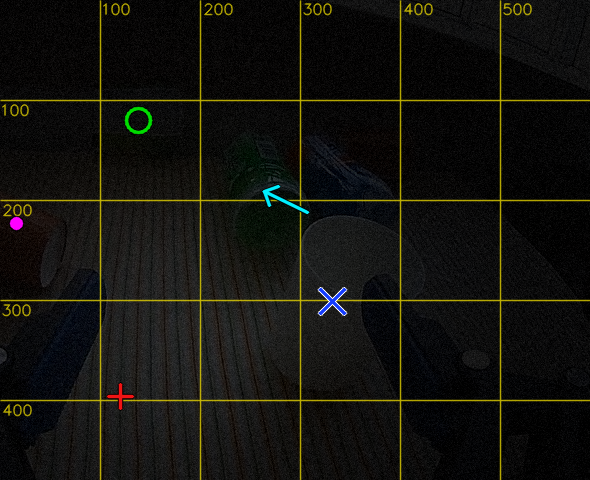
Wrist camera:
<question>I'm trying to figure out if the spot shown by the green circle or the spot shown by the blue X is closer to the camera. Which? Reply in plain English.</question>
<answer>The spot shown by the blue X.</answer>
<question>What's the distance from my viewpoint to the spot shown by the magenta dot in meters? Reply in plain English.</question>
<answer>0.216 meters or so.</answer>
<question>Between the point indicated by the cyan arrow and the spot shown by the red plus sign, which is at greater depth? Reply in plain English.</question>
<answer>The point indicated by the cyan arrow is more distant.</answer>
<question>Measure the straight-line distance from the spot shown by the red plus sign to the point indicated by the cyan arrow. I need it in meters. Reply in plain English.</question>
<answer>It's about 0.187 meters.</answer>
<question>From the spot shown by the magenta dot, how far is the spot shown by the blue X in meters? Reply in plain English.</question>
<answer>Roughly 0.204 meters in a straight line.</answer>
